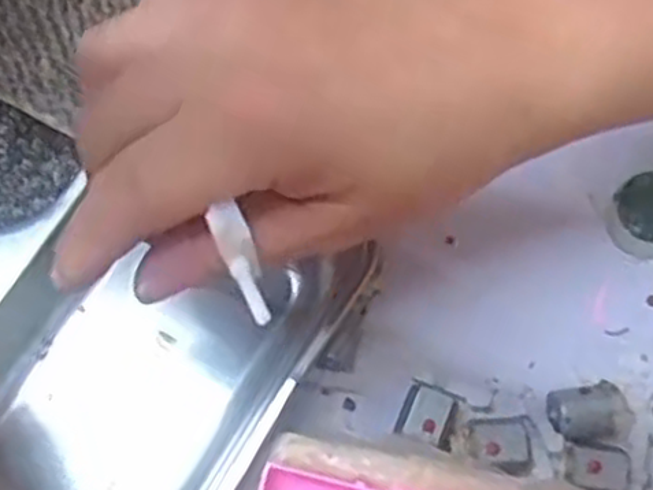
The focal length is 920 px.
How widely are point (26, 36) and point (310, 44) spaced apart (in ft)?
0.569

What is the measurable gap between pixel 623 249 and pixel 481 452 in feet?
0.345

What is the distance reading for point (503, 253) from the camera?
14.59 inches

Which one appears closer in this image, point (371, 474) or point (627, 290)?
point (371, 474)

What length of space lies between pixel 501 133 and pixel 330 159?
4.5cm

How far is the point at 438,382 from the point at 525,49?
16.1 centimetres

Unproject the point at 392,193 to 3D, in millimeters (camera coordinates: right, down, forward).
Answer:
(16, -13, 226)

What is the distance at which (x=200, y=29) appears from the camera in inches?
8.90

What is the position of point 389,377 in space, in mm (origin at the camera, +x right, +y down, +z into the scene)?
(24, 51, 357)

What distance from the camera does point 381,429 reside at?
1.155 feet

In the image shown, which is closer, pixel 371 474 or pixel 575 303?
pixel 371 474

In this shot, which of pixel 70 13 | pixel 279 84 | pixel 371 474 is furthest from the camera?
pixel 70 13

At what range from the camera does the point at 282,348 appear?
35.6 centimetres

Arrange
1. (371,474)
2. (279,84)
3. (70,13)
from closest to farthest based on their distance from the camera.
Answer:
(279,84) → (371,474) → (70,13)

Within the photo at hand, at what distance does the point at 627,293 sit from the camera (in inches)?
14.49

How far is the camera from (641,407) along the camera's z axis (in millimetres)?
353

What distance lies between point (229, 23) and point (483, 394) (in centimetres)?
19.1

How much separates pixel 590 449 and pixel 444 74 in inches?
6.91

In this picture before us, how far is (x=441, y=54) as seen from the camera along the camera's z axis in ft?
0.748

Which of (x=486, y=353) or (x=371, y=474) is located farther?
(x=486, y=353)

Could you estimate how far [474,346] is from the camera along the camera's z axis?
360mm

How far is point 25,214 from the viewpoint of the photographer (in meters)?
0.351

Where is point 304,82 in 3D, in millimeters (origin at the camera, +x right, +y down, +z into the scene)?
(-5, -38, 214)
